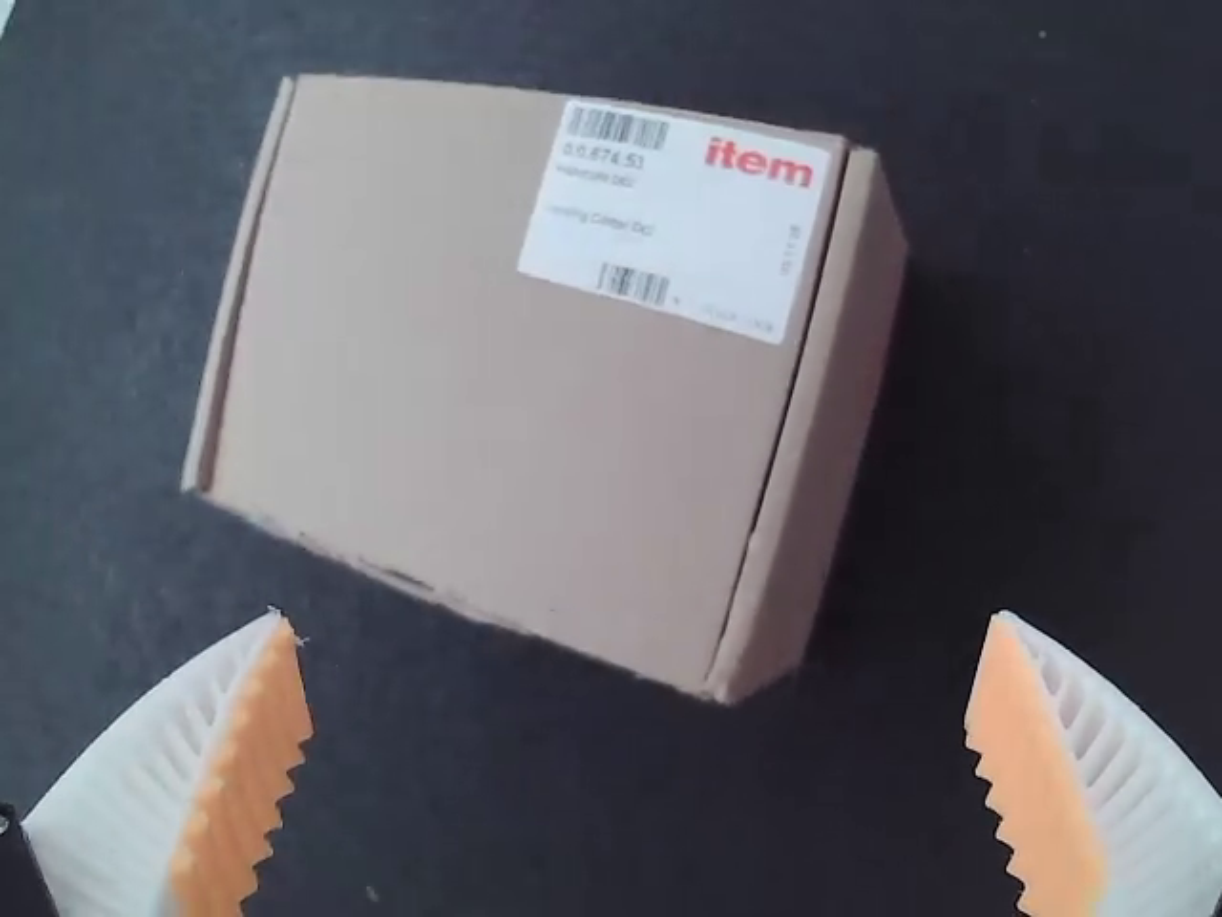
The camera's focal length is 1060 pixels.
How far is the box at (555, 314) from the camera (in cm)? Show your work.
True size ≈ 12.9 cm
Opposite edges: (479, 620), (609, 101)
Apparent size = sqrt((609 - 479)^2 + (620 - 101)^2) = 535 px
Depth = focal length * true size / apparent size = 1060 * 12.9 / 535 = 25.6 cm
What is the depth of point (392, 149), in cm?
26.2
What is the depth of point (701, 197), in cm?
23.4
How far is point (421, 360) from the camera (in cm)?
25.8
